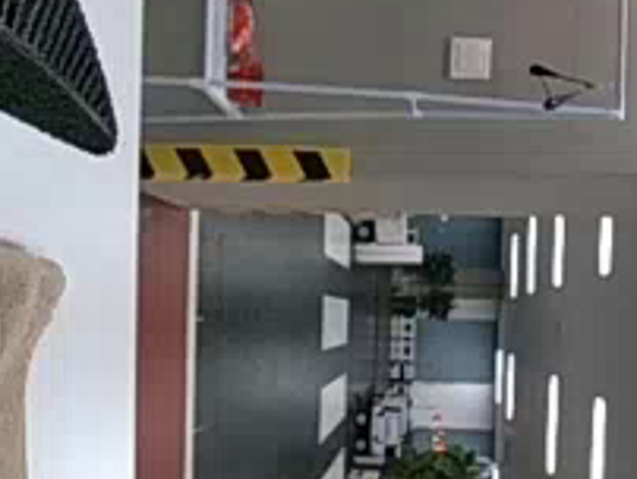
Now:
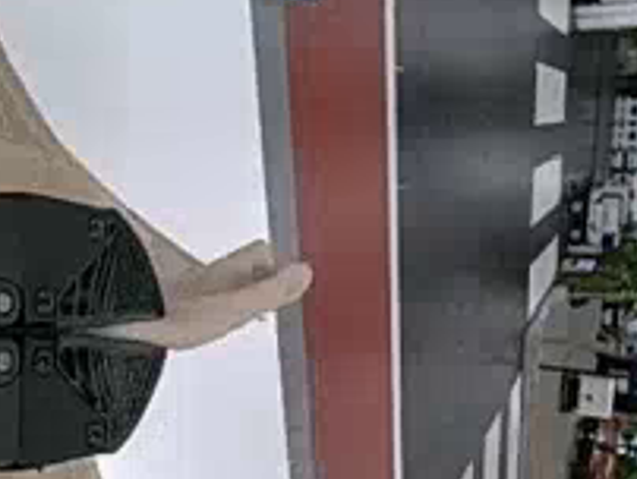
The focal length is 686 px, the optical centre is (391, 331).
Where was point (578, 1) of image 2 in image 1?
[357, 240]
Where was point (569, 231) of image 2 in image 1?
[354, 442]
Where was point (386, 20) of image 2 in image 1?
[190, 274]
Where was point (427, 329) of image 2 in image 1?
out of view
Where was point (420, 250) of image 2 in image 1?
out of view
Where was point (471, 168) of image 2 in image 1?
[264, 397]
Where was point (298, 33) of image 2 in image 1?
hidden
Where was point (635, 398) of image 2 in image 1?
out of view
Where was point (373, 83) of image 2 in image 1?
[175, 331]
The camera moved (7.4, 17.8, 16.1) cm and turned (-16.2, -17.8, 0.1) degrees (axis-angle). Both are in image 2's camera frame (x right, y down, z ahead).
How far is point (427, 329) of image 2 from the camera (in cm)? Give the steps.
Same point in image 1: out of view, so can't triangulate
Estimated depth ~ 381.0 cm
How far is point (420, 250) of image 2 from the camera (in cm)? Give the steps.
Same point in image 1: out of view, so can't triangulate
Estimated depth ~ 362.7 cm
